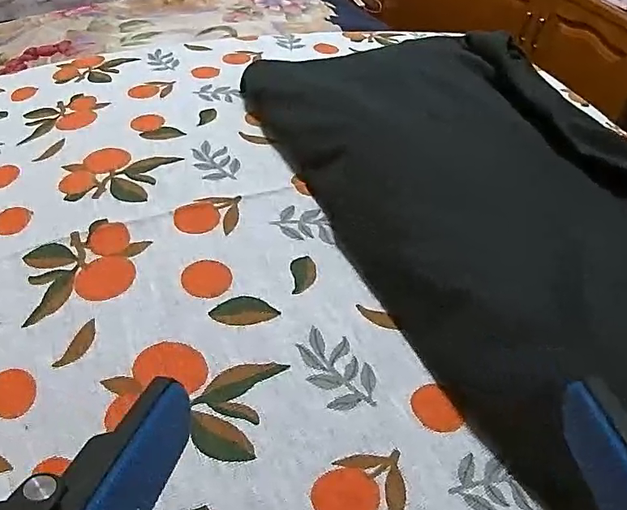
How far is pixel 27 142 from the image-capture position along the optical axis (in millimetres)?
244

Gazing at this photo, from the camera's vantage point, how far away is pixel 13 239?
7.62 inches

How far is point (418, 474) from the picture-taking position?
0.472 ft

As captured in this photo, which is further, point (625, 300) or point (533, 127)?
point (533, 127)

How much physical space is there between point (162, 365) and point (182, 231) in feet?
0.215

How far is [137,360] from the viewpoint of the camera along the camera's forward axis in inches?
6.38

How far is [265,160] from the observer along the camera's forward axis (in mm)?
251

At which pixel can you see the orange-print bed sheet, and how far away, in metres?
[64, 275], 0.184 metres

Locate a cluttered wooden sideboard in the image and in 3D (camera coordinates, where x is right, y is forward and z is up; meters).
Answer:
(551,7), at (0.659, 1.190, 0.713)

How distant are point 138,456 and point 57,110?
253mm

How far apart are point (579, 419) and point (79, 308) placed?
167 mm

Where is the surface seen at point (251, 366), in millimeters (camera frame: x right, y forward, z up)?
(-22, 167, -38)

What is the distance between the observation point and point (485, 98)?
275 mm

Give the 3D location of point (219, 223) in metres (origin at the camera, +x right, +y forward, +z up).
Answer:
(-0.041, 0.214, 0.013)

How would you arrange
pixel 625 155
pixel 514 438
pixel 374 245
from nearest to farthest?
1. pixel 514 438
2. pixel 374 245
3. pixel 625 155

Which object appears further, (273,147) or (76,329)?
(273,147)

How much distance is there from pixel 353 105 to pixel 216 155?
7.4 cm

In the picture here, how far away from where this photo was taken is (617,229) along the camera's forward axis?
8.18 inches

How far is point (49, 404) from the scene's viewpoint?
0.145m

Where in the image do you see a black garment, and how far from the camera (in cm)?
(470,210), 20.5 cm
